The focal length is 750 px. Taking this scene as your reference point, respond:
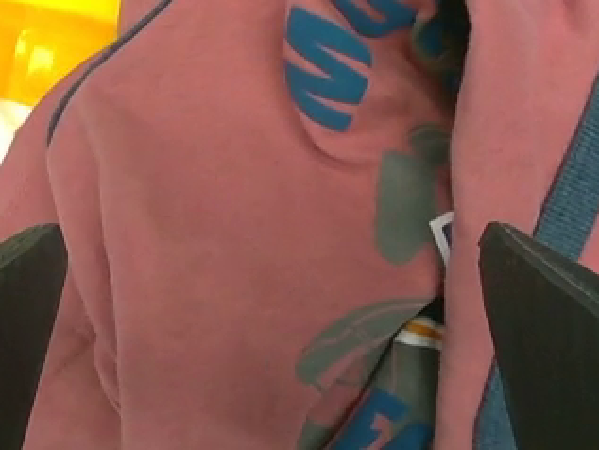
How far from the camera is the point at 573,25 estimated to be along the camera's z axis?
0.189 meters

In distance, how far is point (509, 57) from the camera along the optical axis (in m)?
0.175

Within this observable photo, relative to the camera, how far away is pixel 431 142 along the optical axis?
0.199m

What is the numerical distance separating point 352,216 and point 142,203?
5.6 cm

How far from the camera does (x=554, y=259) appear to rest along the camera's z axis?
12.2 cm

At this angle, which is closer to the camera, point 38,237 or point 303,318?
point 38,237

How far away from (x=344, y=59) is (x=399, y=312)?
2.66 inches

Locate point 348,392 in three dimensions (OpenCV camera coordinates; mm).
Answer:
(13, 44, 205)

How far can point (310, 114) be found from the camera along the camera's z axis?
198 millimetres

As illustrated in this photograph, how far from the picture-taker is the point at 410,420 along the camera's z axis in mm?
204

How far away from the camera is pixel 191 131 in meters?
0.201

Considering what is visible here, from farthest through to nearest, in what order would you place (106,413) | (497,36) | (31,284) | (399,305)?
(106,413) > (399,305) > (497,36) > (31,284)

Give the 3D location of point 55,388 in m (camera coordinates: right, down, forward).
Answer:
(-0.075, 0.050, 0.231)

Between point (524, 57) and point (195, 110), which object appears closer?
point (524, 57)

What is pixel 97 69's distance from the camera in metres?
0.207

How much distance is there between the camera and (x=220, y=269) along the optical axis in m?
0.200

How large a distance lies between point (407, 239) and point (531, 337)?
7.5 cm

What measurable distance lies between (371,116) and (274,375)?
74 millimetres

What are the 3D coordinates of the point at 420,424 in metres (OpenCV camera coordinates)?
(0.032, 0.053, 0.205)

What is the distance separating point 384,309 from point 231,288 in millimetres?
41

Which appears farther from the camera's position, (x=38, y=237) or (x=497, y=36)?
(x=497, y=36)

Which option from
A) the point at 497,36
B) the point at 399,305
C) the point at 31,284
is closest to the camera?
the point at 31,284

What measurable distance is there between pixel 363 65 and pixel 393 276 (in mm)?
56
